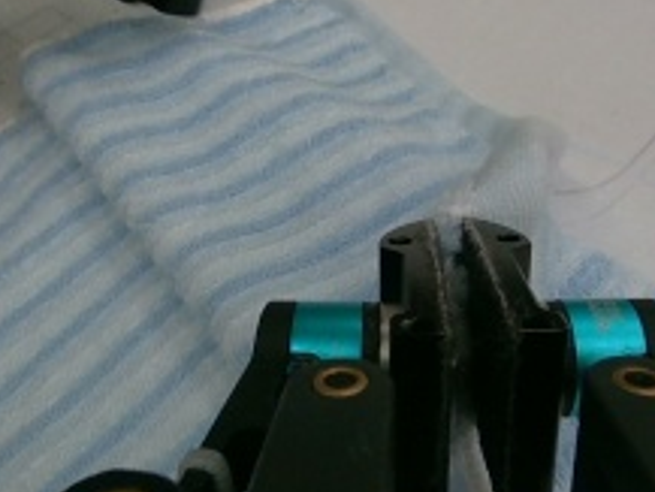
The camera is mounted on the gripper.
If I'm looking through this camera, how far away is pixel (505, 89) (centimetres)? I'd estimate 22.9 cm.
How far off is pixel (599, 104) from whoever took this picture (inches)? Somewhere near 8.5 in.
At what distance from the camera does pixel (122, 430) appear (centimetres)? About 17.5 cm.
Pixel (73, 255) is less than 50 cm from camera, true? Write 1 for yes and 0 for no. 1
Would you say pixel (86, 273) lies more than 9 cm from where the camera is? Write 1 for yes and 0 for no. 1
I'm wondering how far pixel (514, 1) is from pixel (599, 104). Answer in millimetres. It's about 67 mm.
